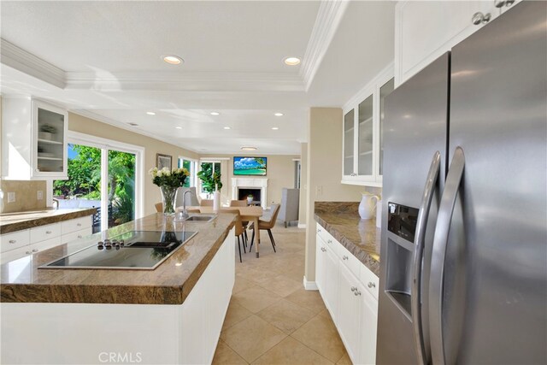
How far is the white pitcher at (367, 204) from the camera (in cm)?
251.6
